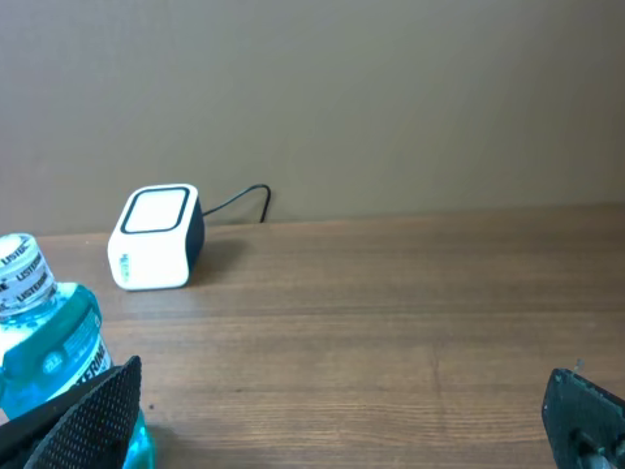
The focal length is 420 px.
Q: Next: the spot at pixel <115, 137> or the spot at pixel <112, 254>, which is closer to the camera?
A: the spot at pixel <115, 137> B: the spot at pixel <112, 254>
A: B
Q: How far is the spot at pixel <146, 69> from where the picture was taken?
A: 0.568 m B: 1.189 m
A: A
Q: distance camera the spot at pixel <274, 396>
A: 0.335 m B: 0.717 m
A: A
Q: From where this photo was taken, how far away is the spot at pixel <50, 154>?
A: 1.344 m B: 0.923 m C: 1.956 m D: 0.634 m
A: D
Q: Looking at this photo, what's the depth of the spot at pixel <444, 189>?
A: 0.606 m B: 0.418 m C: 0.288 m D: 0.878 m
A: A
